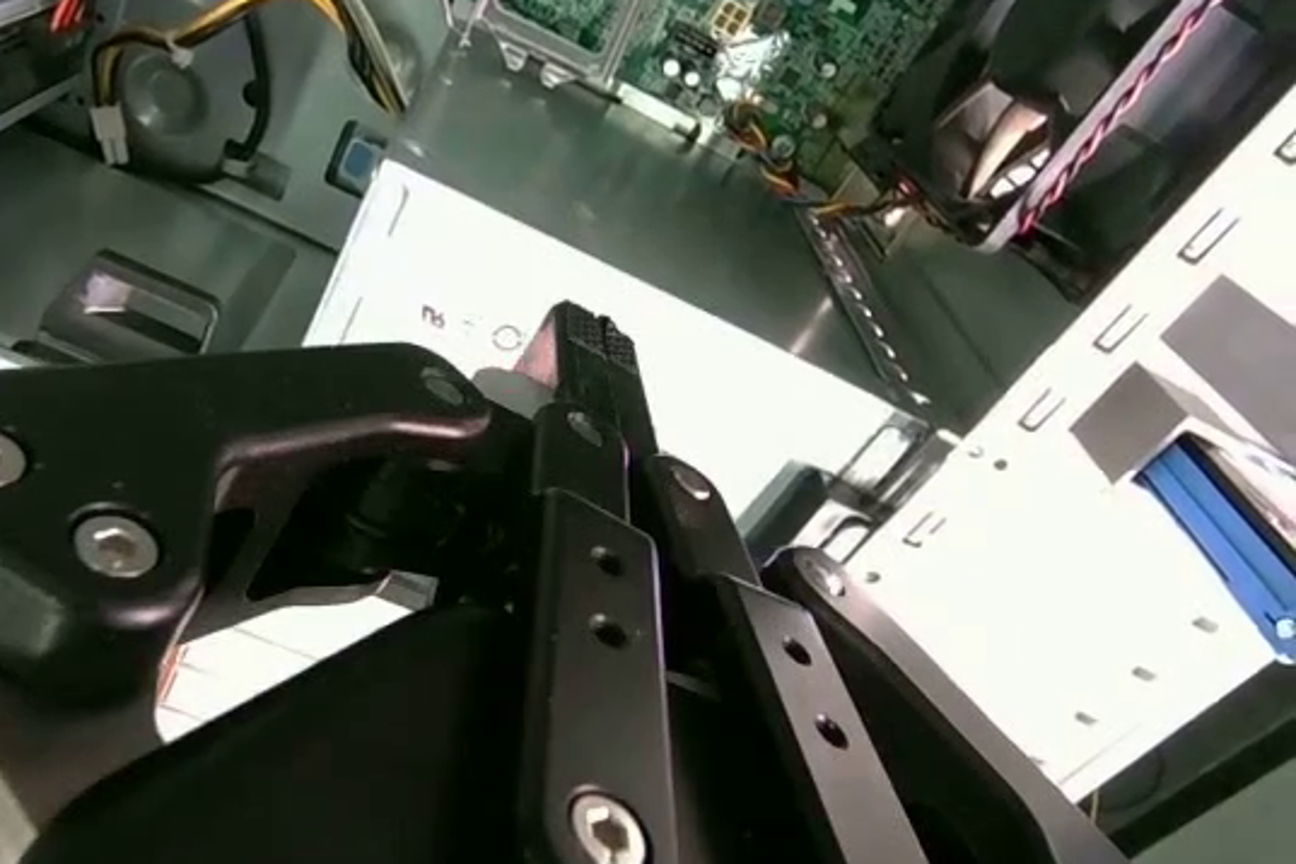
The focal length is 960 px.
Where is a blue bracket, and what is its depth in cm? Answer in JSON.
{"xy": [1256, 570], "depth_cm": 31.0}
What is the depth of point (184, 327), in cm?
22.2
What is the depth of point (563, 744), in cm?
6.9
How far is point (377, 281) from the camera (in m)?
0.21
